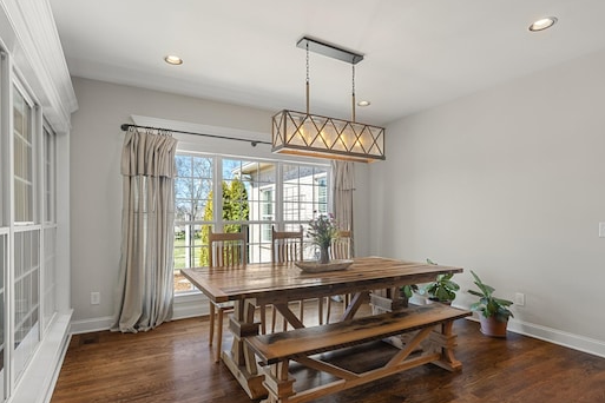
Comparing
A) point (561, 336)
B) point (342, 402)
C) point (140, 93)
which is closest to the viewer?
point (342, 402)

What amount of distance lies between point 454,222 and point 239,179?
2724 millimetres

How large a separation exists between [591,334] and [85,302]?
15.5 ft

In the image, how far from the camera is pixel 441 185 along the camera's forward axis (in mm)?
4233

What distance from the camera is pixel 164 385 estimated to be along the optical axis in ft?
7.52

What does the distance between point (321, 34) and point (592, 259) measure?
298 centimetres

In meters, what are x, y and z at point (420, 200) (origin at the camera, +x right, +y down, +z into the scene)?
(1.59, 0.00, 4.51)

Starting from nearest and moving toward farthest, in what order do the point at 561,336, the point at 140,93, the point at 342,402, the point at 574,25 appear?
1. the point at 342,402
2. the point at 574,25
3. the point at 561,336
4. the point at 140,93

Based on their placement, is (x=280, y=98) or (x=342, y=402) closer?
(x=342, y=402)

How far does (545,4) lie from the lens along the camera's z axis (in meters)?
2.27

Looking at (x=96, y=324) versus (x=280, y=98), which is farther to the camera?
(x=280, y=98)

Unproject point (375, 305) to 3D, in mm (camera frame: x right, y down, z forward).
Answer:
(699, 999, 3154)

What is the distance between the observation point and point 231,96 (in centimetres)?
394

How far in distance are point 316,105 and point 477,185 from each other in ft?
7.04

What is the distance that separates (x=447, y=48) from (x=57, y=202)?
3789 mm

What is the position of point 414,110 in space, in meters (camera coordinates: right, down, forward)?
(1.49, -1.20, 4.49)

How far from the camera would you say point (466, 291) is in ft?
12.7

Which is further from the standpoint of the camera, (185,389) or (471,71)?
(471,71)

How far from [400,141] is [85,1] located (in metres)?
3.85

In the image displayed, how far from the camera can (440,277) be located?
12.7ft

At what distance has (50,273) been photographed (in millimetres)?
2954

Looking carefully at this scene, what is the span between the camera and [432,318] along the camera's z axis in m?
2.48

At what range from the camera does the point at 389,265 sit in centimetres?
305
